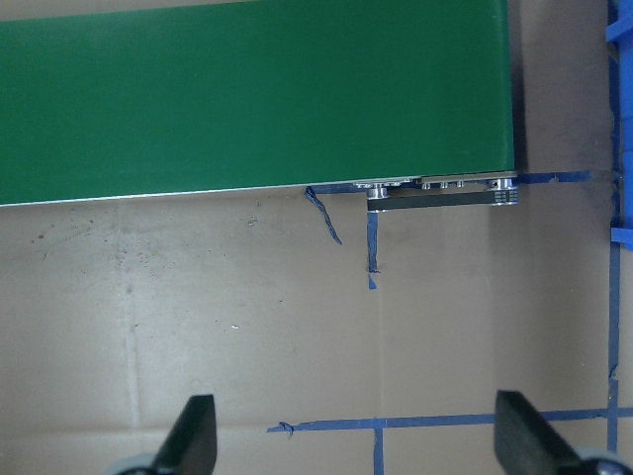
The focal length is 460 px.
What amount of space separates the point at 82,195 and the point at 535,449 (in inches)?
14.89

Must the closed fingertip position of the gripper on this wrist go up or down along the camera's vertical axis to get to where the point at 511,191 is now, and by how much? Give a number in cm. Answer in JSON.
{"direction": "up", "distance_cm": 9.6}

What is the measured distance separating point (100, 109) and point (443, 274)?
13.64 inches

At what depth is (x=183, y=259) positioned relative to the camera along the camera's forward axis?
461 mm

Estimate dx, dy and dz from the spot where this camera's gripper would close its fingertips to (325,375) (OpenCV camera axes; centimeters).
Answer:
(-0.4, 8.2, 30.7)

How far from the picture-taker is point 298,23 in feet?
1.23

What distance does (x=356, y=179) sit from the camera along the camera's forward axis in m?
0.38

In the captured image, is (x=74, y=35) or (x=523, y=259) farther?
(x=523, y=259)

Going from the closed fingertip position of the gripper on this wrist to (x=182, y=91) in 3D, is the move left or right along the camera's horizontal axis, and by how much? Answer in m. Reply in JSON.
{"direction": "left", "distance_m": 0.124}

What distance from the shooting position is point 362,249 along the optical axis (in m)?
0.46

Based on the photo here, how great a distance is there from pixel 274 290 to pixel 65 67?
0.27 m

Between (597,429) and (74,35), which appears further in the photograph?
(597,429)

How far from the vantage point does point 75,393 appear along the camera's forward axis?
1.550ft

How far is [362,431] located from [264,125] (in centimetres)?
31.9

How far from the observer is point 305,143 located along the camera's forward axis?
0.38m

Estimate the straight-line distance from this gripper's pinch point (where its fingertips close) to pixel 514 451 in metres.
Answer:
0.05

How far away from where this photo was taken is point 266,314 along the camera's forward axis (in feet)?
1.52

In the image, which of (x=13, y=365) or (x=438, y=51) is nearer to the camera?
(x=438, y=51)

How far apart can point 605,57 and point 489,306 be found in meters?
0.27

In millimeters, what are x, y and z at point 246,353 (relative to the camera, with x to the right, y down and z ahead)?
(-73, 118, 467)

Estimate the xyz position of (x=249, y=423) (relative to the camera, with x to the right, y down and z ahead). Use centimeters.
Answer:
(-7.1, 19.0, 47.2)

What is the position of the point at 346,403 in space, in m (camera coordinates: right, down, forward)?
(0.029, 0.169, 0.469)

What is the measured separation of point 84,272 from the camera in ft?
1.52

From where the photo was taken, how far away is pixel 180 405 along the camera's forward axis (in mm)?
472

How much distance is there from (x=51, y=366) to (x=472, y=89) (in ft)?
1.58
